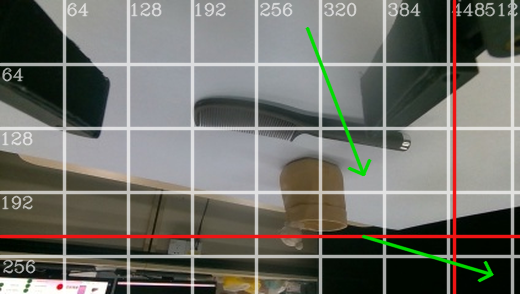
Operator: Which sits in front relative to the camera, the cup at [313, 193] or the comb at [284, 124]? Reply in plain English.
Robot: Between the cup at [313, 193] and the comb at [284, 124], the one closer to the camera is the comb.
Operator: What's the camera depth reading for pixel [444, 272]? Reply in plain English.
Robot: The camera sees pixel [444, 272] at a depth of 127.7 centimetres.
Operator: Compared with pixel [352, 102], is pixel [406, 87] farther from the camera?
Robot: Nope
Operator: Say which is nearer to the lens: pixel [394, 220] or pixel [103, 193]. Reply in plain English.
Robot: Checking pixel [394, 220] against pixel [103, 193], the one with less depth is pixel [394, 220].
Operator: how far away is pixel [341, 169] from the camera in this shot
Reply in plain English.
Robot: The camera is separated from pixel [341, 169] by 36.5 centimetres.
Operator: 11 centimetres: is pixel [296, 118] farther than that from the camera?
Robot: Yep
